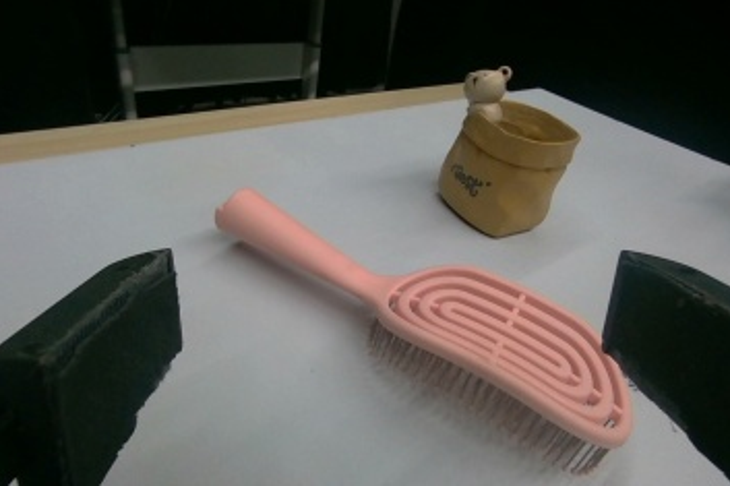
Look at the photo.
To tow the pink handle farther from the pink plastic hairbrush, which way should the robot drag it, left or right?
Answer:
left
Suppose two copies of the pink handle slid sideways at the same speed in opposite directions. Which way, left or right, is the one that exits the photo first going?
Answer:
left
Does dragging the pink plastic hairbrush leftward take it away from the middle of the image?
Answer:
no
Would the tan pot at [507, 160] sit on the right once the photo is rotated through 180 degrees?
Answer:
no
